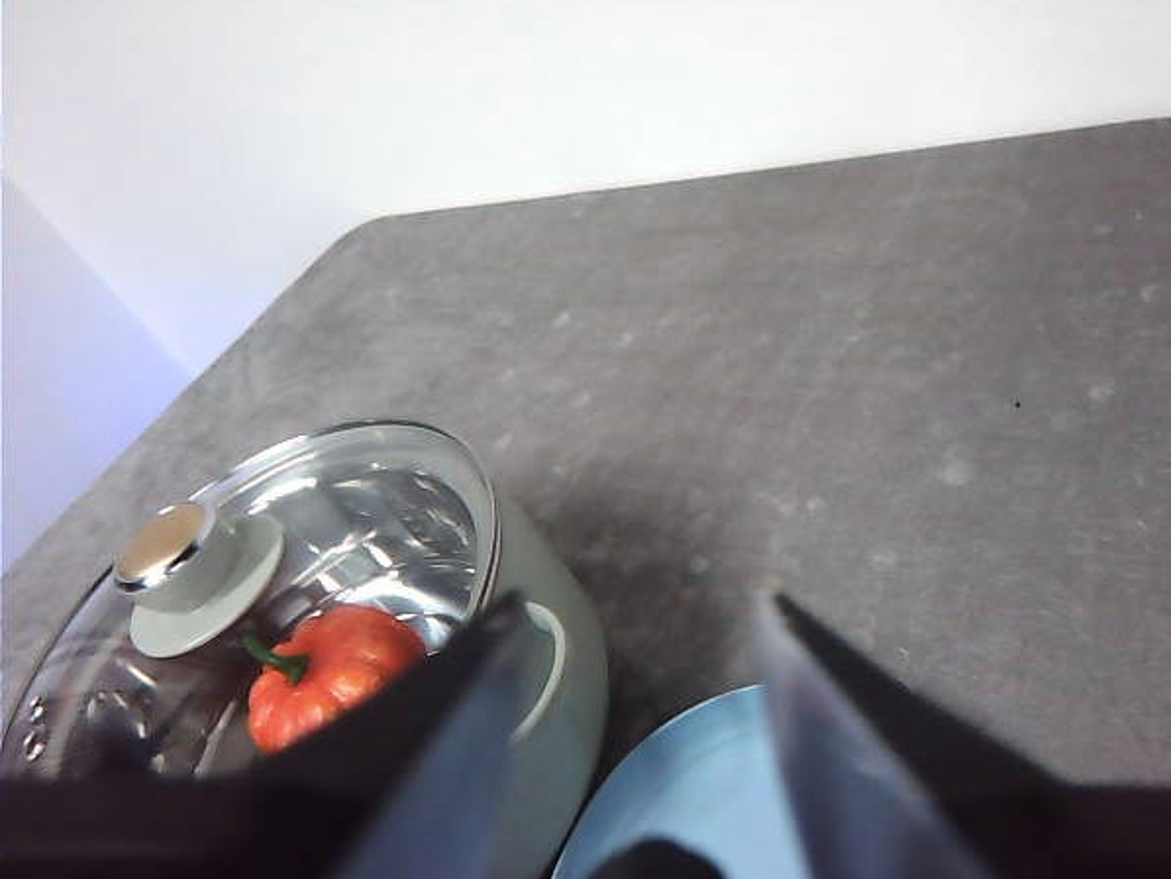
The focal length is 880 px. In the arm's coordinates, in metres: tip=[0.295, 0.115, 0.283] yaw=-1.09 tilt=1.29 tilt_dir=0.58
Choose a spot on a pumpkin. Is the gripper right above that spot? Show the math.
Pumpkin: pixel (324, 673)
Where the gripper would land: below the image
Error right in the image ≈ -0.201 m
Error up in the image ≈ 0.155 m
Image right, in the arm's axes = (cos(yaw), sin(yaw)) = (cos(-1.09), sin(-1.09)) = (0.462, -0.887)
Image up, in the arm's axes = (-sin(yaw), cos(yaw)) = (0.887, 0.462)
Move = error right · image right + error up · image up = -0.201 · (0.462, -0.887) + 0.155 · (0.887, 0.462) = (0.045, 0.250) m
Target = tip + move = (0.295, 0.115) + (0.045, 0.250) = (0.340, 0.365) m
Distance to move = √(0.045² + 0.250²) = 0.254 m
Lined up (within 0.02 m)? 0.254 ≥ 0.02, so no
